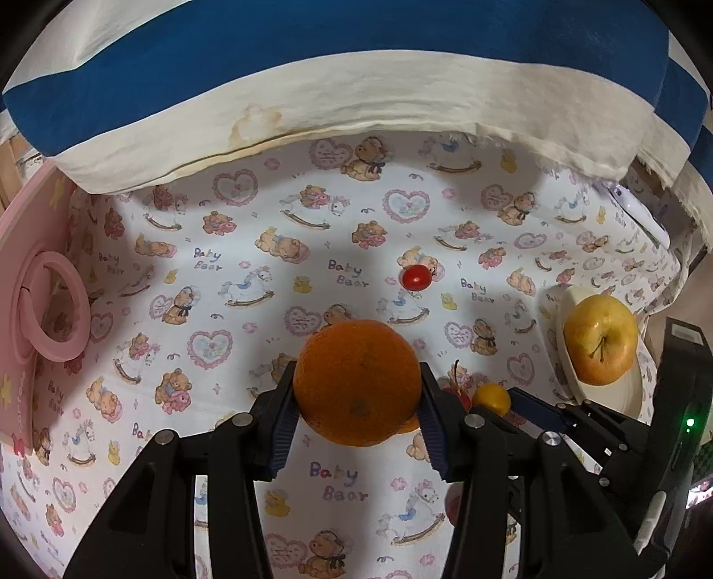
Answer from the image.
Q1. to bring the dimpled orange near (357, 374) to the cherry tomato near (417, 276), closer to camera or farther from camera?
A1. farther

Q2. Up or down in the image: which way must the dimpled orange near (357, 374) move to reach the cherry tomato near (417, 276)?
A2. up

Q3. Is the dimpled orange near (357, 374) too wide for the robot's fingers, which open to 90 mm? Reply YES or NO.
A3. NO

